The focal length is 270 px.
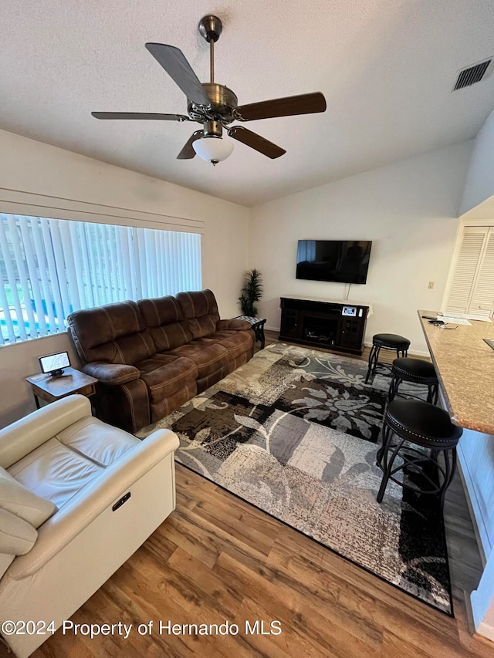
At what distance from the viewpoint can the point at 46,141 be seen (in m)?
2.35

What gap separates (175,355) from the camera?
3.16 m

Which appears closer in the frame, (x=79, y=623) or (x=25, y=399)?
(x=79, y=623)

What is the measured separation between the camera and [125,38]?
4.91ft

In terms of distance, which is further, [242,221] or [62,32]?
[242,221]

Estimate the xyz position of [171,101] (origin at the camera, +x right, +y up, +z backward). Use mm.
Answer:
(-569, 1722, -2051)

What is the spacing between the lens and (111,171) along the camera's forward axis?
2941 millimetres

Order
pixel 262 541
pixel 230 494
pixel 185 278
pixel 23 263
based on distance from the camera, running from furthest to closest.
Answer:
pixel 185 278 > pixel 23 263 > pixel 230 494 > pixel 262 541

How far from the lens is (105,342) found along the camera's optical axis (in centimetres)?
273

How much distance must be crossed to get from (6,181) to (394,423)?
3.37 metres

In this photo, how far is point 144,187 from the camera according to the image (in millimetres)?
3338

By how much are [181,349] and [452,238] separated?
420 cm

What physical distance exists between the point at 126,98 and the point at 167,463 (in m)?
2.52

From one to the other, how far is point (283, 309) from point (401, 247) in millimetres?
2150

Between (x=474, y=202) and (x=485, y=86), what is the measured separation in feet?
3.63

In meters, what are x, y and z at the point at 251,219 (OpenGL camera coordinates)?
(0.09, 2.26, -5.59)

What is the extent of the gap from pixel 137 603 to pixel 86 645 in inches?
8.5

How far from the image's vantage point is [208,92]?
136cm

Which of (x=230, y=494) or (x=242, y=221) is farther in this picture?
(x=242, y=221)

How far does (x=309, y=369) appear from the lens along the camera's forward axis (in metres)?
3.90

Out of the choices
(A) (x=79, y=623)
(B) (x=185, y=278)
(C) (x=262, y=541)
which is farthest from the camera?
(B) (x=185, y=278)

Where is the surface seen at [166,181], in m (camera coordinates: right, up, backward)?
(-1.08, 1.98, -3.63)

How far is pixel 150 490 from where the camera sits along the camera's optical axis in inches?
58.3
